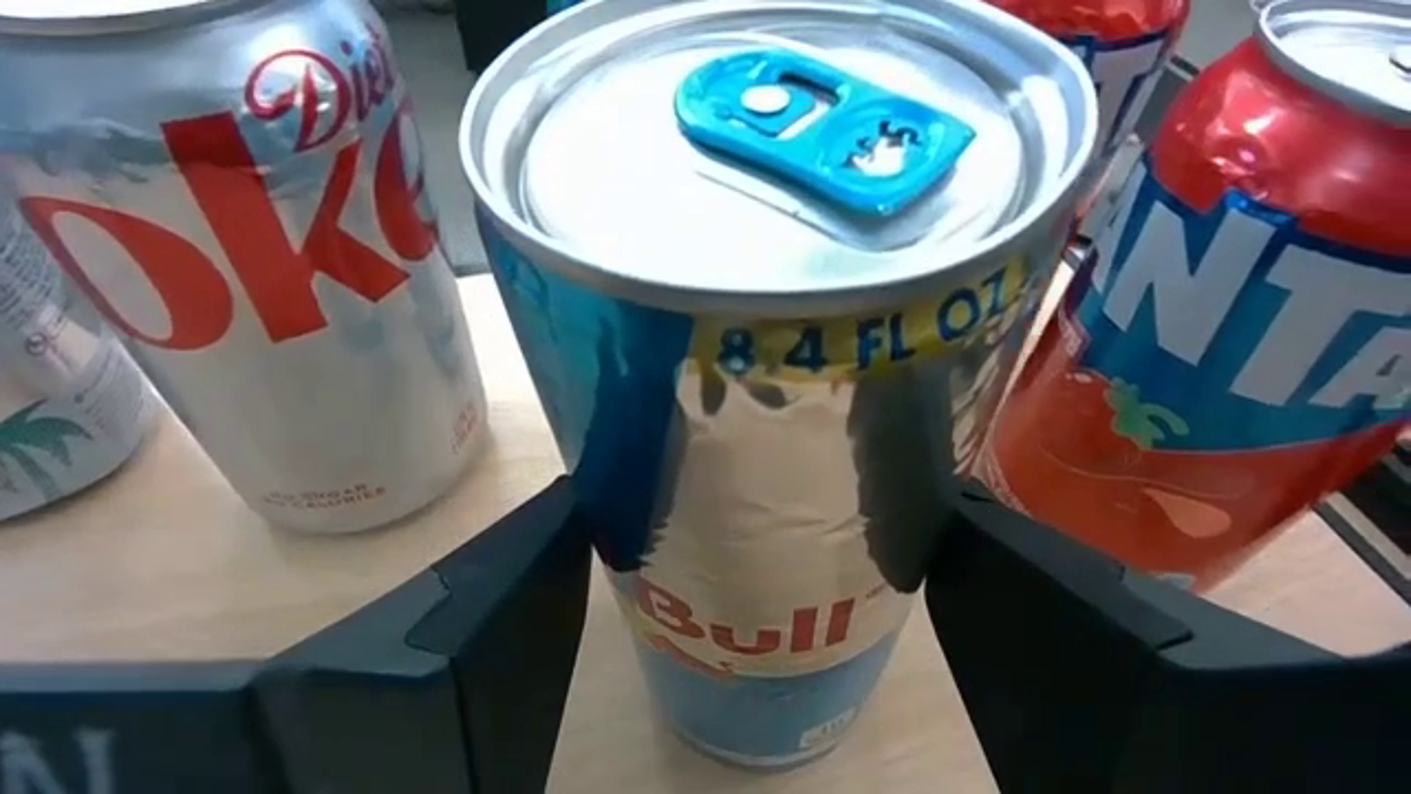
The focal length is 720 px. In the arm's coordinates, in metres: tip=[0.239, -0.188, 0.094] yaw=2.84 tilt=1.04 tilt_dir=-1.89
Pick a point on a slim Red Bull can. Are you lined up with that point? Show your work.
Slim Red Bull can: pixel (759, 420)
Spot straight below the gripper: (771, 514)
Error right in the picture ≈ -0.007 m
Error up in the picture ≈ -0.017 m (as if seen from straight overhead; perspective puts the point's pixel above the landing spot)
Picture right, in the arm's axes = (cos(yaw), sin(yaw)) = (cos(2.84), sin(2.84)) = (-0.955, 0.297)
Picture up, in the arm's axes = (-sin(yaw), cos(yaw)) = (-0.297, -0.955)
Move = error right * picture right + error up * picture up = -0.007 * (-0.955, 0.297) + (-0.017) * (-0.297, -0.955) = (0.012, 0.014) m
Goal = tip + move = (0.239, -0.188) + (0.012, 0.014) = (0.251, -0.174) m
Distance to move = sqrt(0.012^2 + 0.014^2) = 0.018 m
Lined up (within 0.02 m)? 0.018 < 0.02, so yes
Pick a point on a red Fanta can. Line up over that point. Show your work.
Red Fanta can: pixel (1193, 309)
Spot straight below the gripper: (771, 514)
Error right in the picture ≈ 0.073 m
Error up in the picture ≈ 0.033 m
Picture right, in the arm's axes = (cos(yaw), sin(yaw)) = (cos(2.84), sin(2.84)) = (-0.955, 0.297)
Picture up, in the arm's axes = (-sin(yaw), cos(yaw)) = (-0.297, -0.955)
Move = error right * picture right + error up * picture up = 0.073 * (-0.955, 0.297) + 0.033 * (-0.297, -0.955) = (-0.080, -0.010) m
Goal = tip + move = (0.239, -0.188) + (-0.080, -0.010) = (0.159, -0.198) m
Distance to move = sqrt((-0.080)^2 + (-0.010)^2) = 0.081 m
Lined up to begin with (within 0.02 m)? 0.081 >= 0.02, so no
